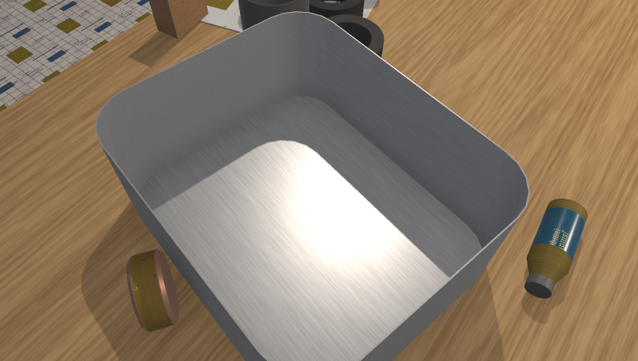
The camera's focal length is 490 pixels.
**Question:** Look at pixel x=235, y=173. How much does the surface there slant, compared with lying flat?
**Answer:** 0 deg.

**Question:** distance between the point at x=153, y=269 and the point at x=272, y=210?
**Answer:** 18.7 cm.

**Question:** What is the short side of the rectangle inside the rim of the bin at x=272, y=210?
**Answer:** 32.0 cm.

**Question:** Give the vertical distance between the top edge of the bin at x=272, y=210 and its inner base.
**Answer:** 15.4 cm.

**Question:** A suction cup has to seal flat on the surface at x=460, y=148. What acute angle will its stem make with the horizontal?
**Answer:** 0 deg.

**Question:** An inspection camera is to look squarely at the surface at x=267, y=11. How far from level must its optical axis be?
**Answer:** 0 deg.

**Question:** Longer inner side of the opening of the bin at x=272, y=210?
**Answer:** 39.1 cm.

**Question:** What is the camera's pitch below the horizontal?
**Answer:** 55 deg.

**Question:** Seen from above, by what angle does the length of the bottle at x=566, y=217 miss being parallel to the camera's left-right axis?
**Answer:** 59 deg.

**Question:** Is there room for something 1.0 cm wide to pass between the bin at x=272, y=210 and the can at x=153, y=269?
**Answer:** Nope.

